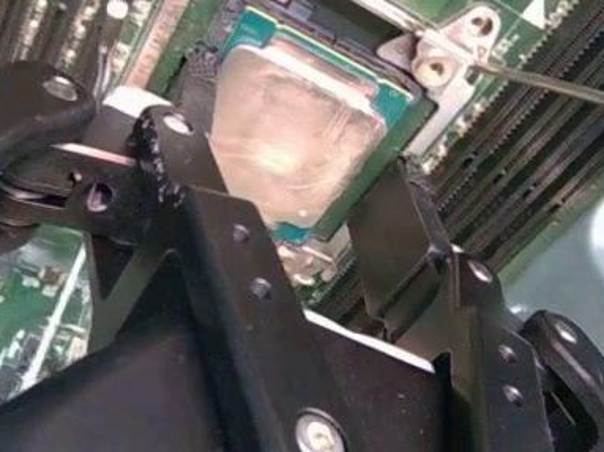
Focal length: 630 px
- Depth reading at point (483,229)?
- Looking through the camera, point (483,229) is about 18.1 cm away.
- Check whether the distance from the camera to point (554,25) is below 8 cm. (Y/N)
- N
- From point (410,196), how far is point (152,403)?
- The Euclidean distance from point (410,196) to point (152,403) measures 8.8 cm.
- Taking 6 cm as the threshold, is point (410,196) beyond it from the camera? (Y/N)
- Y
- Say the depth of point (89,40).
- The distance between the lens and point (89,40) is 13.8 cm.
- I want the depth gap: how far behind point (152,403) is point (149,25)?
- Compared with point (152,403), point (149,25) is farther from the lens by 7.4 cm.
